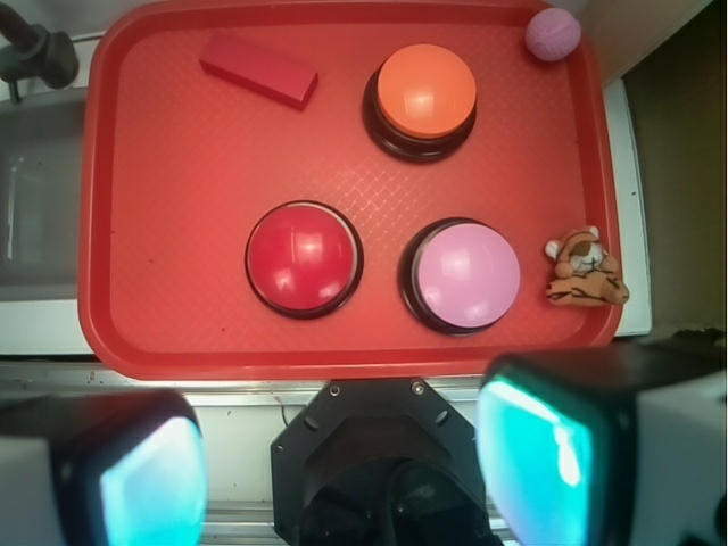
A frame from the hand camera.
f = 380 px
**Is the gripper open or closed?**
It is open.

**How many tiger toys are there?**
There is one tiger toy.

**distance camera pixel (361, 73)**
11.6 inches

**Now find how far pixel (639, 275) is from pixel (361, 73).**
11.3 inches

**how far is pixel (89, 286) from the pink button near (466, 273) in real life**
10.7 inches

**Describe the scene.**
A red tray holds three round push buttons in red, orange and pink, along with a red block, a small pinkish ball and a plush tiger. Part of a grey sink with a tap is visible on the left. The gripper's fingers are in the foreground at the bottom.

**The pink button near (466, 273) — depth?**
10.0 inches

